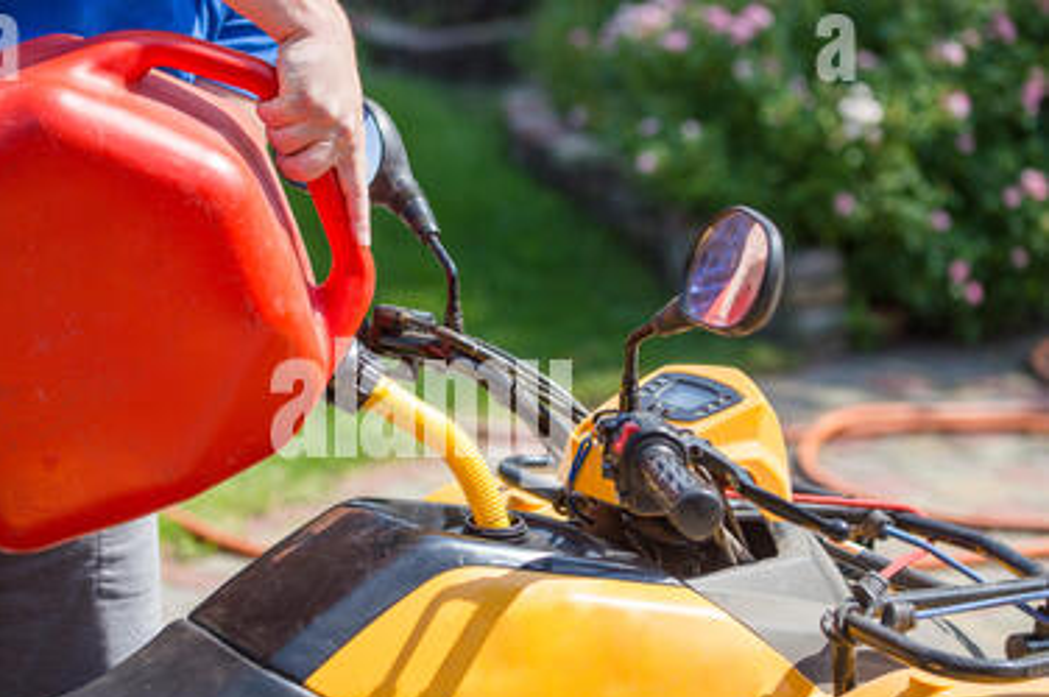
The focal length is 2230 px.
(1) Give the depth of the brake lever at (763, 494) relative to the camera. No need to be exact.
Solution: 1.7 m.
(2) Looking at this photo, what's the depth of the black rubber grip at (679, 492)? No need to be exact.
Solution: 1.6 m.
(3) distance from camera to the yellow flexible fuel hose at (447, 450)? No need to be exact.
Solution: 1.7 m.
(4) From where this photo was taken, how far away is the red plastic jerry can at (87, 277)? No need to be exact.
Solution: 1.5 m.
